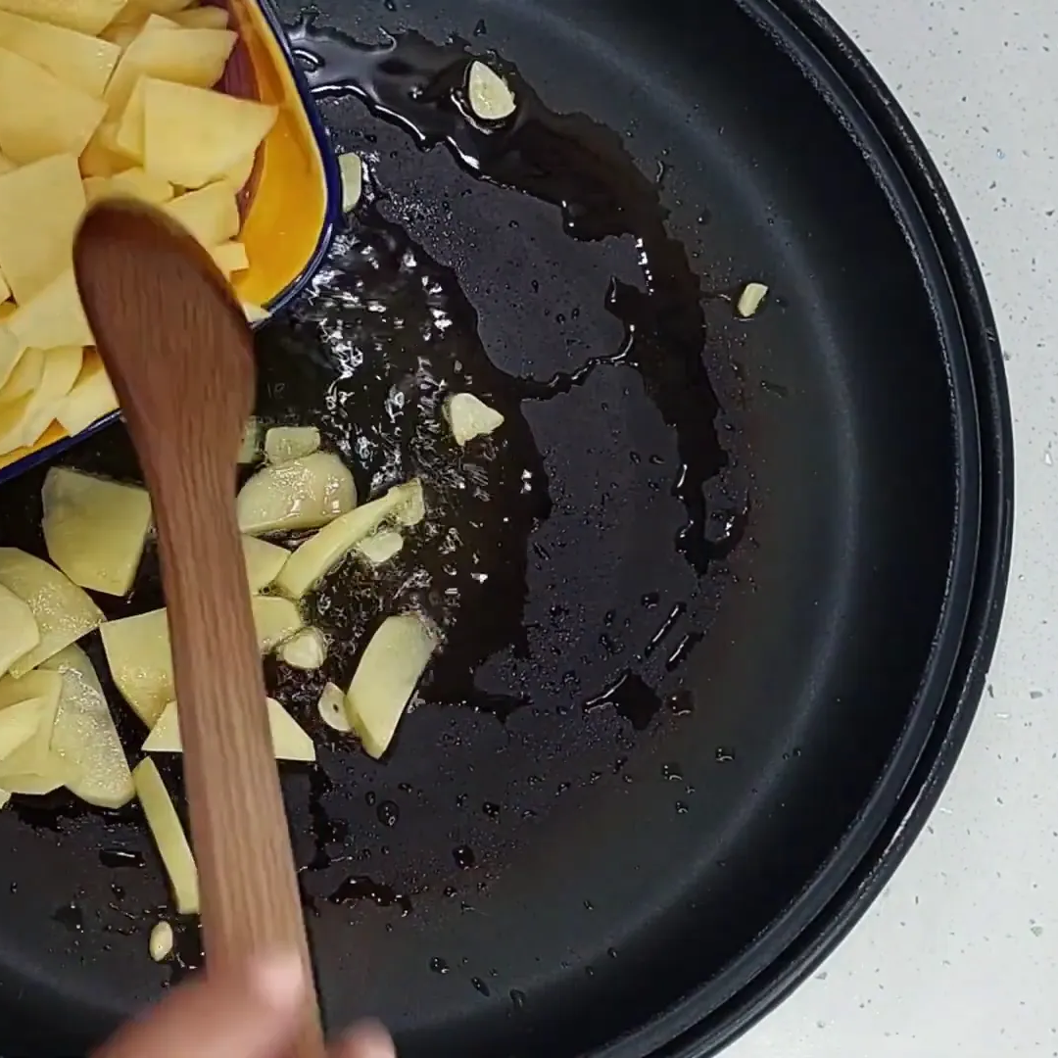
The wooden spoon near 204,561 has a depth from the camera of 35 cm.
